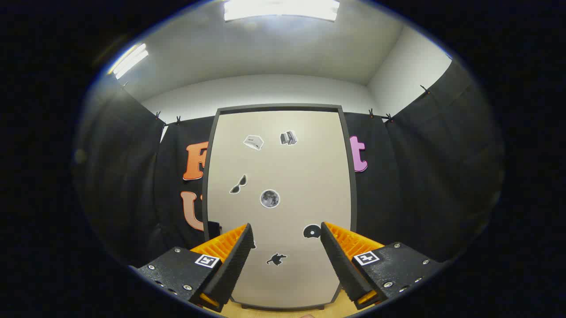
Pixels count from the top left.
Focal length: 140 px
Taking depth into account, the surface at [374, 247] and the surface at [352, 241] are 22 millimeters apart.
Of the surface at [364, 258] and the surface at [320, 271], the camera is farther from the surface at [320, 271].
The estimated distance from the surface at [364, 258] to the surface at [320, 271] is 299 millimeters.
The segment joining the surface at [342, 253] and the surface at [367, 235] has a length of 859 millimeters.
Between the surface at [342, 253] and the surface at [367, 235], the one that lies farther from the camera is the surface at [367, 235].
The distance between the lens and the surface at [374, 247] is 75 millimeters.
